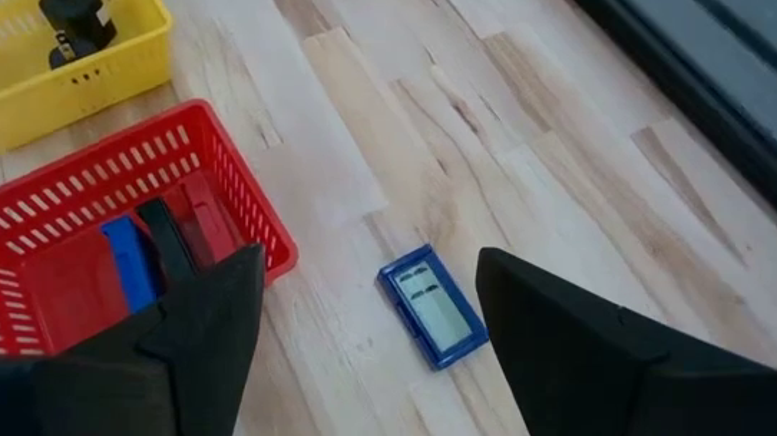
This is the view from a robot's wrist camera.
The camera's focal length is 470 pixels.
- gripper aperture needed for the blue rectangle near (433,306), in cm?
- Around 4 cm.
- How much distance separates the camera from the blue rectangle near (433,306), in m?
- Around 0.26 m.
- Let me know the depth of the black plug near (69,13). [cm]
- Around 31 cm.
